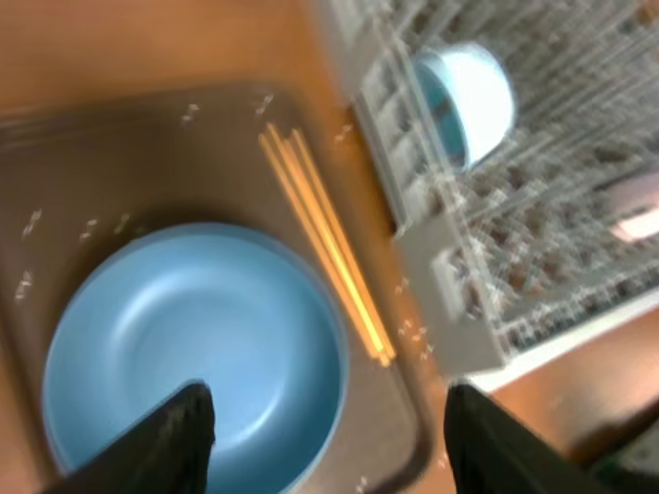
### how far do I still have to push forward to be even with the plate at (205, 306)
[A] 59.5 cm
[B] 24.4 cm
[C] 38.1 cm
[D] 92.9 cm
B

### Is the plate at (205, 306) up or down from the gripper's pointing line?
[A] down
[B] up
A

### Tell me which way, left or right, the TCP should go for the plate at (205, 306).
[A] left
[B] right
A

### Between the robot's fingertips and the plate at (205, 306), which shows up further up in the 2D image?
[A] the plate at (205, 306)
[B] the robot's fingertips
A

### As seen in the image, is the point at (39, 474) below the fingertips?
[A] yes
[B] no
A

